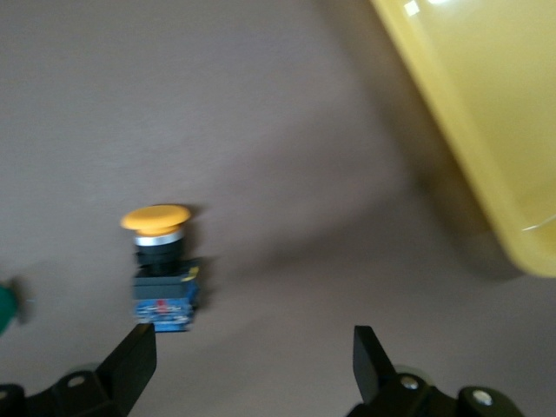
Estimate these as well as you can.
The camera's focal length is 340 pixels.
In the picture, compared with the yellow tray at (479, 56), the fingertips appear lower.
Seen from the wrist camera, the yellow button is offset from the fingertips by 6 centimeters to the left.
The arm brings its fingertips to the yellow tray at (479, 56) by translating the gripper 14 centimeters to the right, 15 centimeters up and 6 centimeters forward.
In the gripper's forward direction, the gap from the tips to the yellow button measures 4 centimeters.
